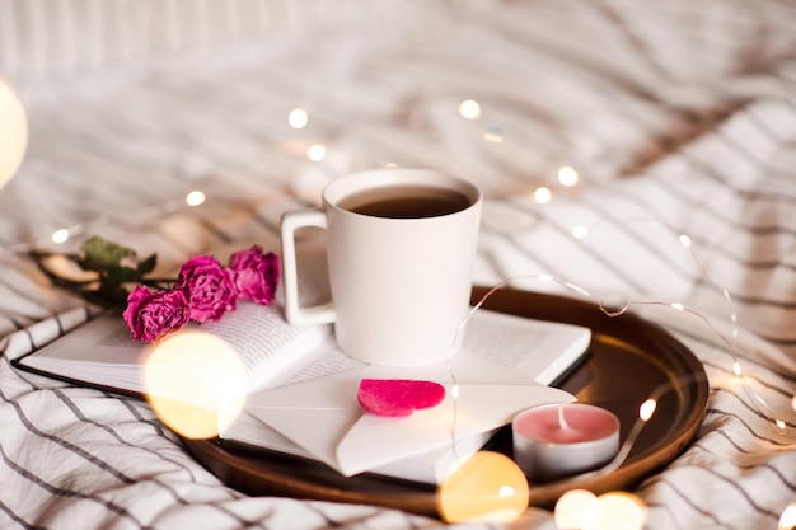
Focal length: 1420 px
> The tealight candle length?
4.0 centimeters.
